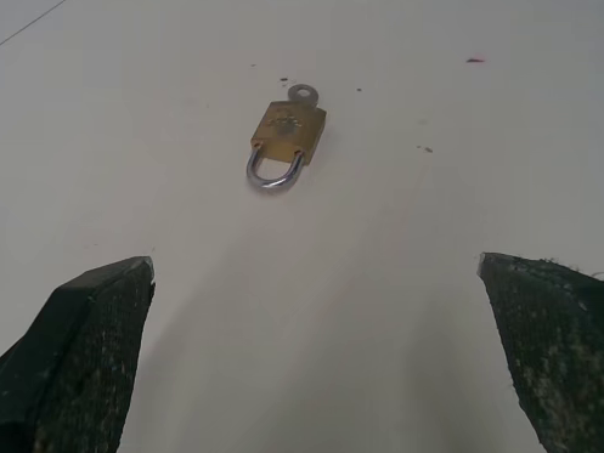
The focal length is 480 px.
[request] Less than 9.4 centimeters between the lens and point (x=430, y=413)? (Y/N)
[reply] N
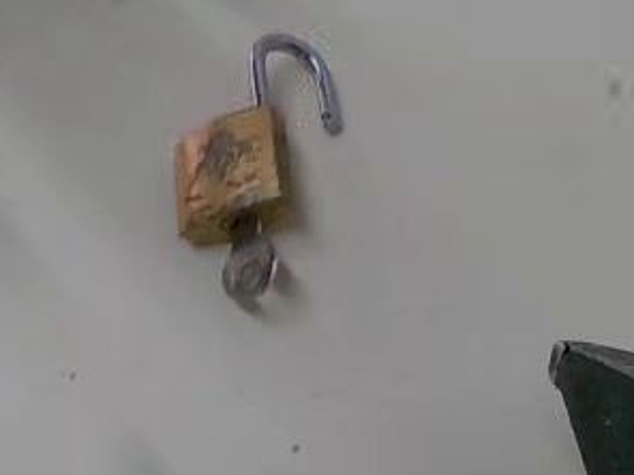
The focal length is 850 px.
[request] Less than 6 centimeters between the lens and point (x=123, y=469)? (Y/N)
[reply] N
